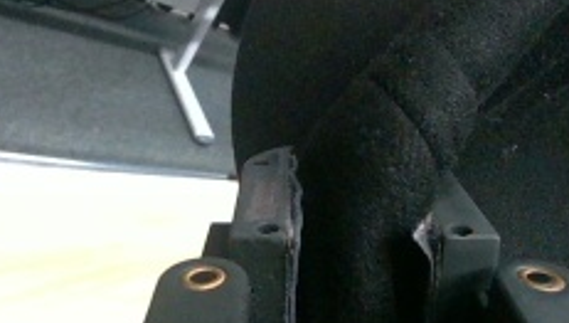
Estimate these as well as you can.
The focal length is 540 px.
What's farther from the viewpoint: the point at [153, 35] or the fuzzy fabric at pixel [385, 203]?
point at [153, 35]
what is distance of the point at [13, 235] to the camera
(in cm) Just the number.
39.8
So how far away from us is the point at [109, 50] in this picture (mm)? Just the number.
1780
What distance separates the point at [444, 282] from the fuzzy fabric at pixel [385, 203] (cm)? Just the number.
1.5
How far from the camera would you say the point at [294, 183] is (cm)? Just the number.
9.3
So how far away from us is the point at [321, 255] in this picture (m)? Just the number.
0.086
